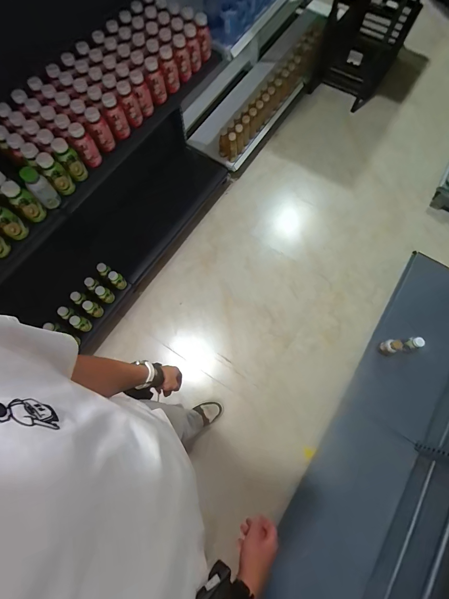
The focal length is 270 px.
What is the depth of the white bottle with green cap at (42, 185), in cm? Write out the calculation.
Edges: (21, 168), (58, 207)
Physical span ≈ 15.7 cm
Span in pixels = √((58 - 21)² + (207 - 168)²) = 54 px
Depth = focal length × physical span / span in pixels = 270 × 15.7 / 54 = 78.5 cm
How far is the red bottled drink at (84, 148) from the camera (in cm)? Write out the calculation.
Edges: (70, 124), (98, 166)
Physical span ≈ 16.0 cm
Span in pixels = √((98 - 70)² + (166 - 124)²) = 50 px
Depth = focal length × physical span / span in pixels = 270 × 16.0 / 50 = 86.4 cm
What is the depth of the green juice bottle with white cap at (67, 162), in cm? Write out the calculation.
Edges: (53, 139), (85, 179)
Physical span ≈ 15.7 cm
Span in pixels = √((85 - 53)² + (179 - 139)²) = 51 px
Depth = focal length × physical span / span in pixels = 270 × 15.7 / 51 = 83.1 cm
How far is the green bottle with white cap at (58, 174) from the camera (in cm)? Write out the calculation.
Edges: (38, 154), (72, 193)
Physical span ≈ 15.4 cm
Span in pixels = √((72 - 38)² + (193 - 154)²) = 52 px
Depth = focal length × physical span / span in pixels = 270 × 15.4 / 52 = 80.0 cm
